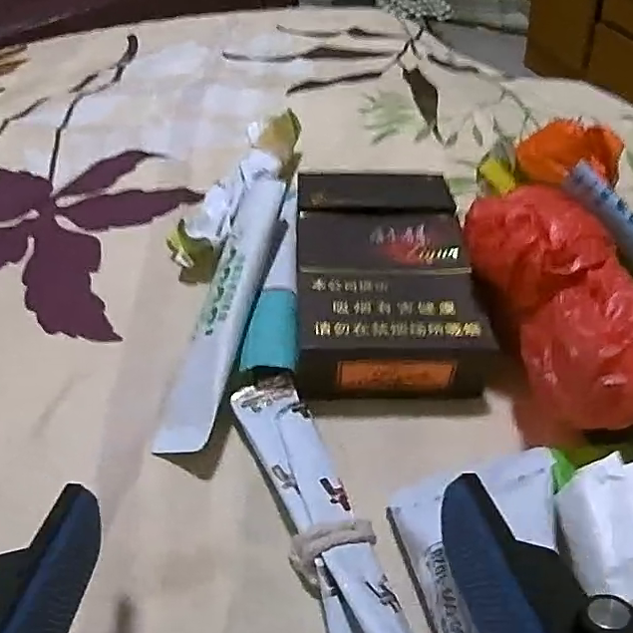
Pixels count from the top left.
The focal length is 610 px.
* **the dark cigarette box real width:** 5.2 cm
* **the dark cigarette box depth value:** 16.8 cm
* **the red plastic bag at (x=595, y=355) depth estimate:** 13.3 cm
